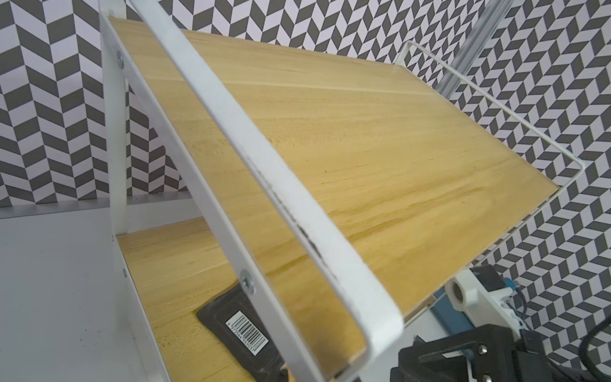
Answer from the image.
Question: What's the depth of point (x=385, y=17) in this frame?
1. 212 centimeters 2. 86 centimeters 3. 135 centimeters 4. 54 centimeters
Answer: 4

Question: What's the depth of point (x=100, y=298) in this frame?
1. 143 centimeters 2. 37 centimeters 3. 91 centimeters 4. 58 centimeters
Answer: 2

Question: What's the depth of point (x=52, y=179) in this frame?
1. 159 centimeters 2. 42 centimeters 3. 21 centimeters 4. 81 centimeters
Answer: 2

Question: What's the depth of point (x=121, y=51) in this frame?
1. 4 centimeters 2. 8 centimeters 3. 14 centimeters
Answer: 3

Question: What's the depth of point (x=223, y=203) in this frame?
1. 24 centimeters 2. 10 centimeters 3. 16 centimeters
Answer: 2

